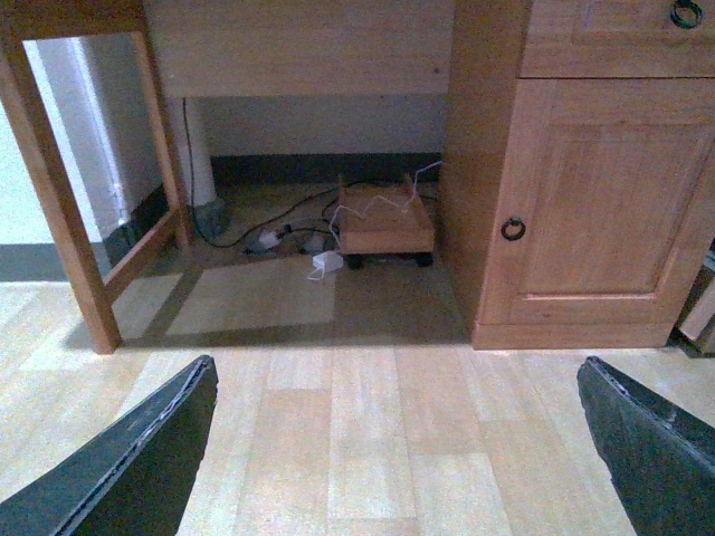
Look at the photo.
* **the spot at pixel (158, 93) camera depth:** 109 centimeters
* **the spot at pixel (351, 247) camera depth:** 126 centimeters
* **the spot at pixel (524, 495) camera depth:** 65 centimeters
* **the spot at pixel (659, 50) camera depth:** 66 centimeters
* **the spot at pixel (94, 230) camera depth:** 111 centimeters
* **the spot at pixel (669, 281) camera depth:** 86 centimeters
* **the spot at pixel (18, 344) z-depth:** 95 centimeters
